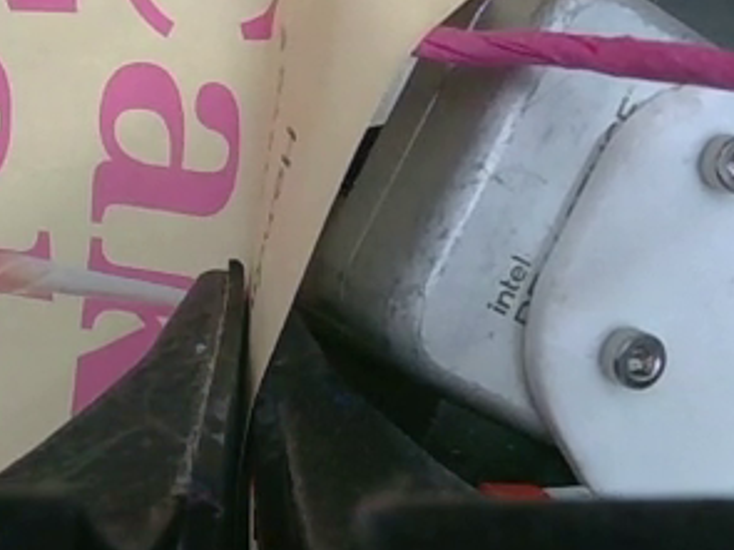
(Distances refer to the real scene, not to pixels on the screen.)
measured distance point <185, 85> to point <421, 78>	68 mm.
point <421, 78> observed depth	113 mm.
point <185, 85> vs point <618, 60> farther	Point <185, 85>.
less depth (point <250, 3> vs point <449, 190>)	Point <449, 190>.
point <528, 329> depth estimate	98 mm.
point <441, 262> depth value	96 mm.
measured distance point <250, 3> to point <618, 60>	91 mm.
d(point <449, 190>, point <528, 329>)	14 mm.
